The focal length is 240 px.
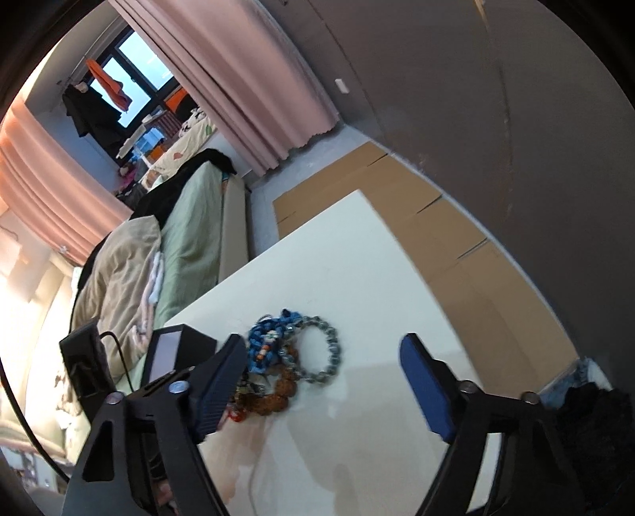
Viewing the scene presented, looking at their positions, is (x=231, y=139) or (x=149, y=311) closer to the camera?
(x=149, y=311)

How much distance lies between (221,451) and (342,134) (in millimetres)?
1703

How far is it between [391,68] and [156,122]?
88.89 inches

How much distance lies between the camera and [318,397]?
19.9 cm

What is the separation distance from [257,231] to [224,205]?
0.901 feet

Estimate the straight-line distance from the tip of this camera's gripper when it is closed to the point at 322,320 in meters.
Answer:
0.112

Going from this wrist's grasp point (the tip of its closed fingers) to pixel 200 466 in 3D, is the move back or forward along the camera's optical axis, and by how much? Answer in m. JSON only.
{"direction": "back", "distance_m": 0.088}

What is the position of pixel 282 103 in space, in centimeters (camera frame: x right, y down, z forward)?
(-24.7, -108.5, 127.3)

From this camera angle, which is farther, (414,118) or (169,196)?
(169,196)

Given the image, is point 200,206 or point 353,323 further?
point 200,206

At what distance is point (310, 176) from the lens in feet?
4.350

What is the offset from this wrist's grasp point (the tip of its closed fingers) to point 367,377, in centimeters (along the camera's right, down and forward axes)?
(3.7, 4.9, 5.7)

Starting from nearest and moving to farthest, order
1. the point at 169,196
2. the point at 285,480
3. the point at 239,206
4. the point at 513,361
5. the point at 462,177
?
the point at 285,480 < the point at 513,361 < the point at 462,177 < the point at 169,196 < the point at 239,206

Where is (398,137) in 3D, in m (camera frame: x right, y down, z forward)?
(0.324, -0.568, 0.879)

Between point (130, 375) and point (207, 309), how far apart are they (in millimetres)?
318

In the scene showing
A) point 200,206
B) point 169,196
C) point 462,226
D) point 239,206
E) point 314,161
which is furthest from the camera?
point 314,161

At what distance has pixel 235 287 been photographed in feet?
1.140

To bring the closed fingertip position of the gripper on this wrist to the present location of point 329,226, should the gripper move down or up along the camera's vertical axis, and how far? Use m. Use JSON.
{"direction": "up", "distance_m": 0.095}

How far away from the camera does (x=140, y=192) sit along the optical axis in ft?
4.724

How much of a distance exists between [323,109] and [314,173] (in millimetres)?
494

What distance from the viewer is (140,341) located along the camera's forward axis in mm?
406

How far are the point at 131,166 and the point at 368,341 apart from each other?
9.411ft

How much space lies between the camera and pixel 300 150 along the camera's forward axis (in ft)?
5.370

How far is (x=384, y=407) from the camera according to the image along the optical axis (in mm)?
165

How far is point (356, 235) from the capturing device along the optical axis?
27.4cm

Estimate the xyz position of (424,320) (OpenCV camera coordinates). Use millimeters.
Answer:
(84, 38, 184)

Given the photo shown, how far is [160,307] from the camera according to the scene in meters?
0.486
